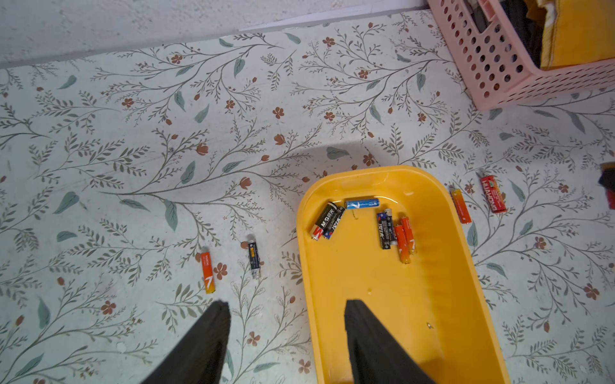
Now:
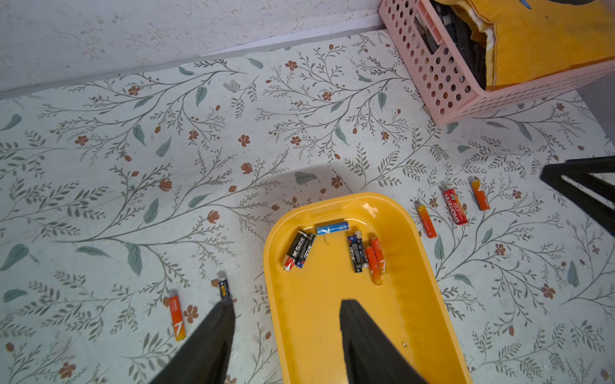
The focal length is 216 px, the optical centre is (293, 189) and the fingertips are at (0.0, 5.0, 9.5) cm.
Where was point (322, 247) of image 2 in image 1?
[351, 221]
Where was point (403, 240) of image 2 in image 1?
[436, 220]
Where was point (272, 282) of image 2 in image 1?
[303, 248]
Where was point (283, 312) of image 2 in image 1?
[311, 278]
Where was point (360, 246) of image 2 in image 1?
[390, 224]
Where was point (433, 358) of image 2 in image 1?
[463, 343]
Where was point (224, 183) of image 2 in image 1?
[257, 152]
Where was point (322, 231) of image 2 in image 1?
[351, 205]
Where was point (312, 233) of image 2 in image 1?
[342, 207]
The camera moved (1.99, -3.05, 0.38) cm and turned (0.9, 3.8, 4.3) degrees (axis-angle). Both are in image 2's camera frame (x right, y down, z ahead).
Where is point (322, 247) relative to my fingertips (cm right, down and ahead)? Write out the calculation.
Same point in image 1: (351, 221)
Lens distortion: small, but non-square pixels can throw off triangulation
Depth ≈ 27.1 cm
Right of the camera ≈ 3.7 cm
Down from the camera ≈ 6.8 cm
Offset = (right, down, depth) - fingertips = (3.7, 6.8, 27.1) - (0.0, 5.0, 9.5) = (3.7, 1.8, 17.6) cm
Is that point where the fingertips would close? no
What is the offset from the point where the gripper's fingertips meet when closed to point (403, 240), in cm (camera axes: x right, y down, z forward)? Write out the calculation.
Same point in image 1: (436, 220)
Lens distortion: small
Without the rotation = (436, 220) rotated by (-0.9, -3.8, -4.3) degrees = (418, 212)
Parallax in y = 212 - 240 = -28 px
Pixels from centre = 212 - 189 = 23 px
Depth = (focal length × move down - pixels from centre × move ahead) / parallax = (216 × (-3.05) - 23 × 0.38) / (-28) = (-658.8 - 8.74) / (-28) = -667.54 / (-28) = 23.8 cm
Right of the camera ≈ 12.1 cm
Down from the camera ≈ 5.3 cm
Offset = (right, down, depth) - fingertips = (12.1, 5.3, 23.8) - (0.0, 5.0, 9.5) = (12.1, 0.3, 14.3) cm
Is that point where the fingertips would close? no
